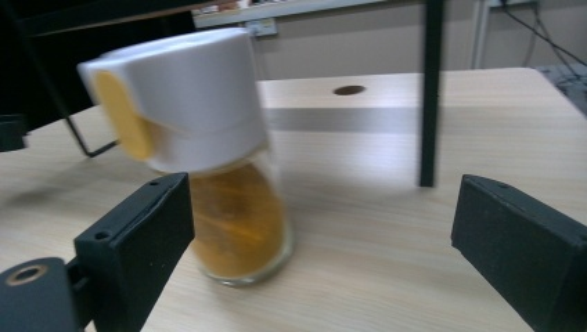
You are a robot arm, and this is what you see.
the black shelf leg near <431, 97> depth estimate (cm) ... 12.3
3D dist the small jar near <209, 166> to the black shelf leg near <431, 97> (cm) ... 9.3
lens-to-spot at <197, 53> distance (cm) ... 7.1
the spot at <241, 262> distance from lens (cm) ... 10.6
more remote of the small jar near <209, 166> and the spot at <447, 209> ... spot at <447, 209>
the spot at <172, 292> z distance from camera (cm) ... 11.5
